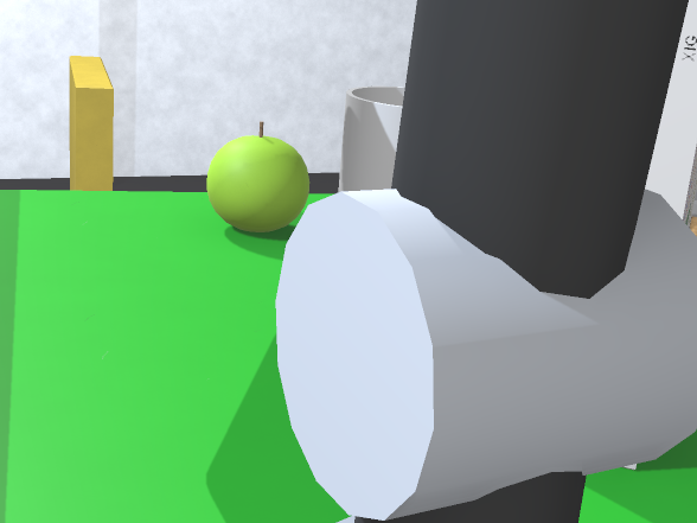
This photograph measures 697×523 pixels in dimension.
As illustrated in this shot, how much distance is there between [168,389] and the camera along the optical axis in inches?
18.83

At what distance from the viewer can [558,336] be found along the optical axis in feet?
0.75

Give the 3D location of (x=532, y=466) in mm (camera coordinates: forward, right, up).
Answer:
(238, 41, -46)

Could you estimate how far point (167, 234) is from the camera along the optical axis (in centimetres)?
70.6

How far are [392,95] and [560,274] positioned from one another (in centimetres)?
42.7

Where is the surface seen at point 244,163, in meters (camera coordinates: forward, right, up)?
(0.693, -0.067, 0.063)

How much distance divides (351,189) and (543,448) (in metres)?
0.38

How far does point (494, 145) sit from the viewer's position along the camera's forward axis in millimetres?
220

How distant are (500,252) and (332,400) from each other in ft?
0.18

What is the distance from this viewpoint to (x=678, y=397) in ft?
0.82

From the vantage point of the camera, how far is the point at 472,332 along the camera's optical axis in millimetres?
218

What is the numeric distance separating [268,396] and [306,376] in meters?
0.22

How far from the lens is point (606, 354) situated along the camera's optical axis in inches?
9.26

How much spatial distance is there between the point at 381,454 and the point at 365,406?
12 millimetres

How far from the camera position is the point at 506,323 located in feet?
0.73

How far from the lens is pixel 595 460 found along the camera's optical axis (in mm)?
253

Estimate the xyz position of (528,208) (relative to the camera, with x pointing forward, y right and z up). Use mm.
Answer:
(223, 37, 11)
